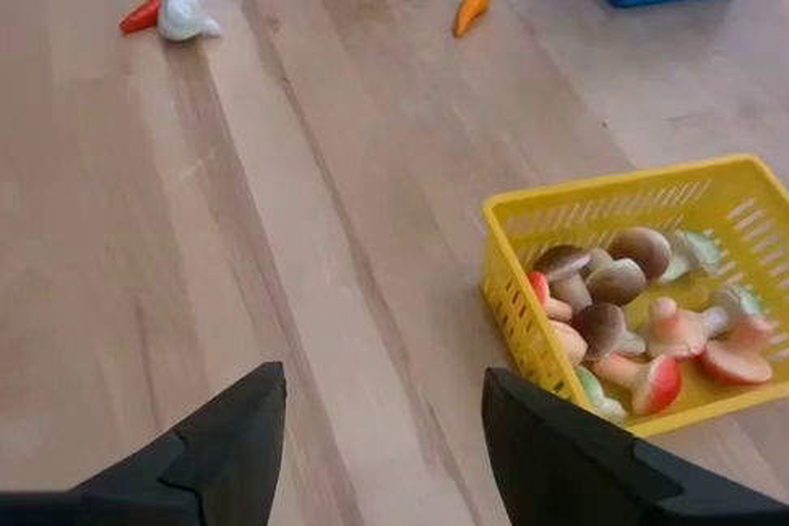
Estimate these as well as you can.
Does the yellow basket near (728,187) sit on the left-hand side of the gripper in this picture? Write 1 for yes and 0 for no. 0
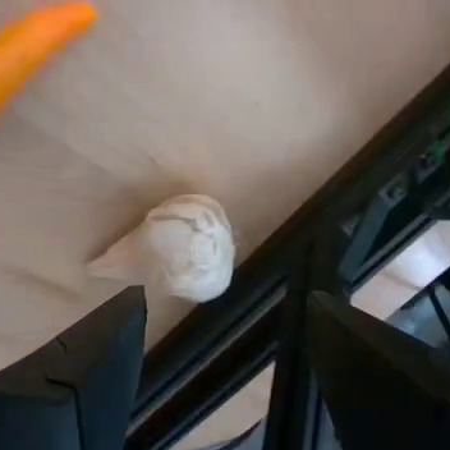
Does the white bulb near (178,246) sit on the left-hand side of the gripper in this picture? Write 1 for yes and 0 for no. 1
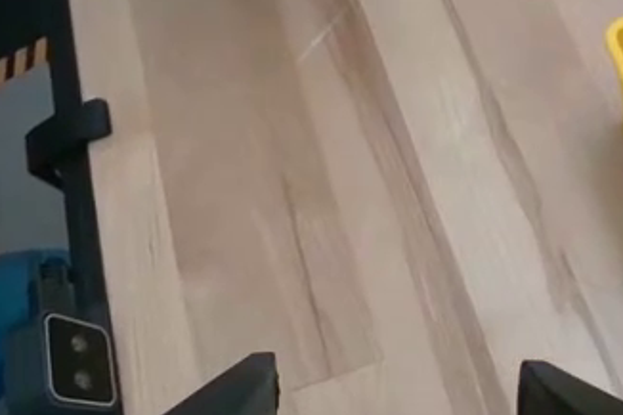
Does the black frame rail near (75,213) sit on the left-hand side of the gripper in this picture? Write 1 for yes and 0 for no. 1
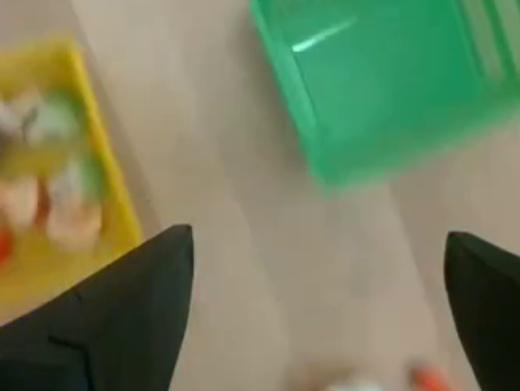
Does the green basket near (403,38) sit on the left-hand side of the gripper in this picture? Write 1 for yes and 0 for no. 0
